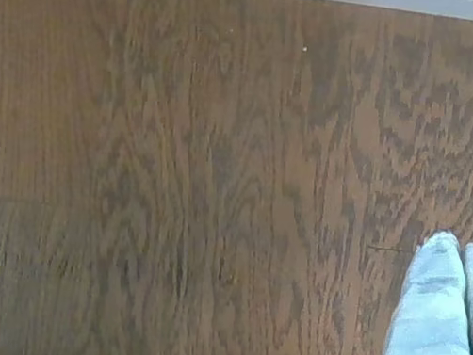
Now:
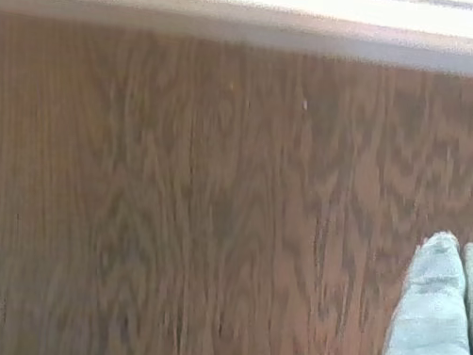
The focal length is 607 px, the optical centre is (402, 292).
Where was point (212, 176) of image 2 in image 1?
[211, 121]
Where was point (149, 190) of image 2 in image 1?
[148, 135]
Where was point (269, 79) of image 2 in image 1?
[269, 23]
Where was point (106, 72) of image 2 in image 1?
[105, 18]
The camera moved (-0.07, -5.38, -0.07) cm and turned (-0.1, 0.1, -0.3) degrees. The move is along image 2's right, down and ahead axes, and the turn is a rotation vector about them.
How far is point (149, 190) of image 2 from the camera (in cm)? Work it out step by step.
Match in image 1: (148, 135)
Lens distortion: small
Without the rotation = (148, 135) rotated by (0.1, -0.1, 0.3) degrees = (147, 132)
Disparity in y = 132 − 190 = -58 px
Pixels from centre = 132 − 292 = -160 px
Depth = (focal length × move down − pixels from centre × move ahead) ÷ disparity = (607 × (-5.38) − (-160) × (-0.07)) ÷ (-58) = (-3265.66 − 11.2) ÷ (-58) = -3276.86 ÷ (-58) = 56.5 cm
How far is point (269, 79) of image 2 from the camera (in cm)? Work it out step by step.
Match in image 1: (269, 23)
Lens distortion: small
Without the rotation = (269, 23) rotated by (0.1, -0.1, 0.3) degrees = (269, 21)
Disparity in y = 21 − 79 = -58 px
Pixels from centre = 21 − 292 = -271 px
Depth = (focal length × move down − pixels from centre × move ahead) ÷ disparity = (607 × (-5.38) − (-271) × (-0.07)) ÷ (-58) = (-3265.66 − 18.97) ÷ (-58) = -3284.63 ÷ (-58) = 56.6 cm
